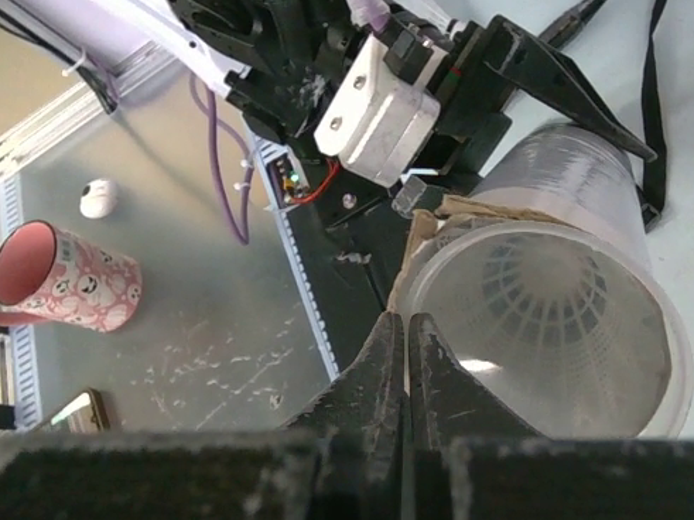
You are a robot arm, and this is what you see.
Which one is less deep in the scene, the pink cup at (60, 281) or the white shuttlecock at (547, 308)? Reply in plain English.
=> The white shuttlecock, it seems.
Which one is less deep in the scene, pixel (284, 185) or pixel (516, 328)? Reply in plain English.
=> Pixel (516, 328), it seems.
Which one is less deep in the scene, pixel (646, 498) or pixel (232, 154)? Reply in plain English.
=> Pixel (646, 498), it seems.
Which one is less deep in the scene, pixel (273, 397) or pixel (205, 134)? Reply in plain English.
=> Pixel (273, 397), it seems.
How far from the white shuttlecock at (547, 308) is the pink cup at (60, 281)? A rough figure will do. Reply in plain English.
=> Straight line: 53 cm.
